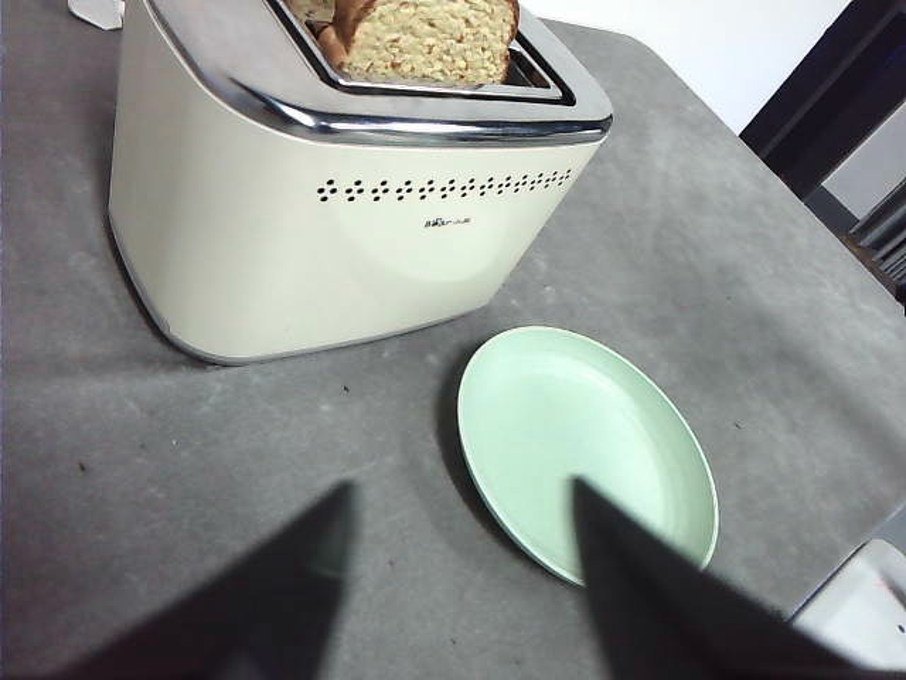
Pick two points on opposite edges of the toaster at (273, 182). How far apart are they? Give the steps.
Physical span ≈ 25.8 cm
Opposite edges: (112, 176), (564, 194)
Span in the image = √((564 − 112)² + (194 − 176)²) = 452 px
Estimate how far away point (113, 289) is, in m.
0.38
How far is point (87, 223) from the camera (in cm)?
39.7
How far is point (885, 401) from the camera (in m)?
0.72
